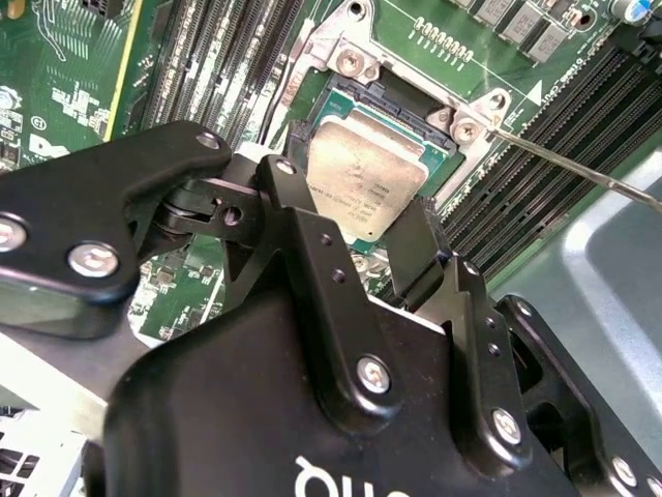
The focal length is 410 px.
Query: i need the depth for the surface at (x=531, y=161)
Result: 157 mm.
Query: Tell me the distance from the camera to the surface at (x=519, y=165).
Result: 156 mm.
Query: Length of the straight line joining the surface at (x=555, y=312) and the surface at (x=519, y=165)?
Result: 61 mm.
